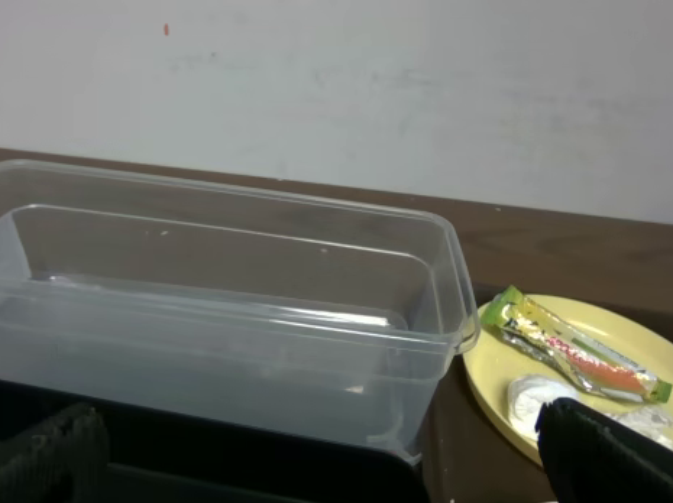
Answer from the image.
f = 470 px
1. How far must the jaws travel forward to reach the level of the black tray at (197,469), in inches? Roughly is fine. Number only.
4
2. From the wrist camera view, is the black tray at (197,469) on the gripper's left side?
yes
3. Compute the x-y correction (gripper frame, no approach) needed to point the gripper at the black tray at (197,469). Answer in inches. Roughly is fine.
3 left; 5 down
